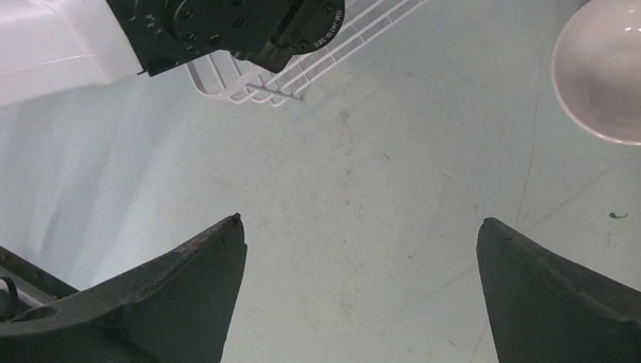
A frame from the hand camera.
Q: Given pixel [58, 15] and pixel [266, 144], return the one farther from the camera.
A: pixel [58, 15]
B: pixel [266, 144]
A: B
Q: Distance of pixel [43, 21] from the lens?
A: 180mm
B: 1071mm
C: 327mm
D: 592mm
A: A
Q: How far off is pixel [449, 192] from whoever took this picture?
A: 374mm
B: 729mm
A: A
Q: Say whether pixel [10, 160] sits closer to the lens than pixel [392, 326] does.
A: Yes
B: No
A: B
